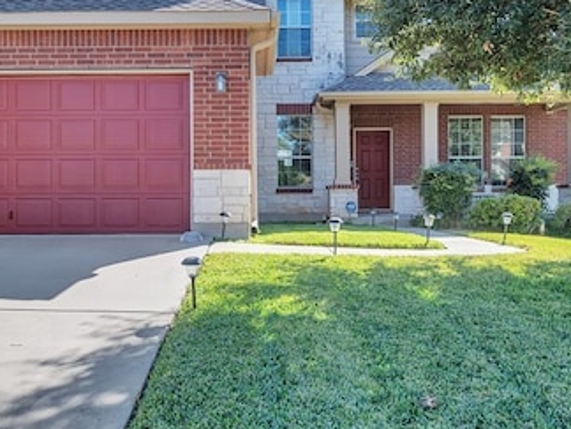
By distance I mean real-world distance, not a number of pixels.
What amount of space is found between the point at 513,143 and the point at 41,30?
12.9 m

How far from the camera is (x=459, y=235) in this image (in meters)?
12.3

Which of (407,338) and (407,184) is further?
(407,184)

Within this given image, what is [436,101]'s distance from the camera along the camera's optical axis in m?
15.5

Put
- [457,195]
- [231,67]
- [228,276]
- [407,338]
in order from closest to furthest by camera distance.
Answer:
[407,338]
[228,276]
[231,67]
[457,195]

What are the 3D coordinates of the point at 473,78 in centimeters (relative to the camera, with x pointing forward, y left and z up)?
(868, -261, 191)

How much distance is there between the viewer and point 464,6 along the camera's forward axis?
6.87 metres

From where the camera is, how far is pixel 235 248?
8.16m

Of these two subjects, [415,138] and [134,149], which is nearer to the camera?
[134,149]

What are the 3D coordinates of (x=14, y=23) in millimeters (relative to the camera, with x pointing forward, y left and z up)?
(8421, 3879, 2726)

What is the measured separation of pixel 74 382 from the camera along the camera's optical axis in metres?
3.51

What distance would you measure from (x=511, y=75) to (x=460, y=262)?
8.55 ft

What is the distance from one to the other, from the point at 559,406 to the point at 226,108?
20.9ft

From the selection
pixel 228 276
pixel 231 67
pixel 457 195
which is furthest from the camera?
pixel 457 195

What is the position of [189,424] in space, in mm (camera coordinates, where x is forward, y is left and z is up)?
(3054, 474, -1019)

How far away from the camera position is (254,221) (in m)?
10.4

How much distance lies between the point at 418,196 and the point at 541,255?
250 inches

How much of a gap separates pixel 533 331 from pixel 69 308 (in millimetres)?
3604

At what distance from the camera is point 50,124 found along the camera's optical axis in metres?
8.87

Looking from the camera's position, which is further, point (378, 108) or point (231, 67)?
point (378, 108)

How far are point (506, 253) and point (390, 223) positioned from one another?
19.6ft

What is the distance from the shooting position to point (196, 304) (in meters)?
5.11

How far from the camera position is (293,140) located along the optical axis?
16.1 metres
